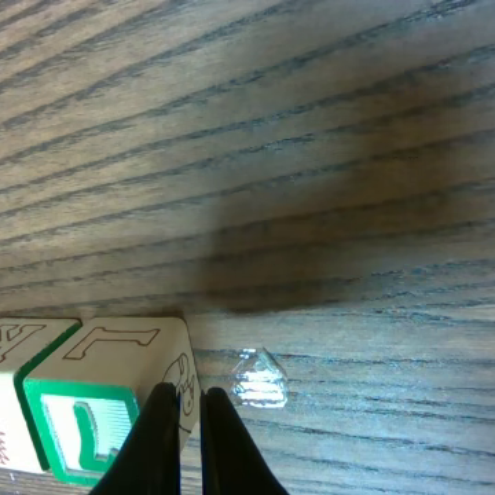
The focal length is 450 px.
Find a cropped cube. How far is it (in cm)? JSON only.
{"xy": [91, 382], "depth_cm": 9.5}
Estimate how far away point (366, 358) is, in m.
0.11
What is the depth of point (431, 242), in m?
0.09
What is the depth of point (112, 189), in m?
0.11
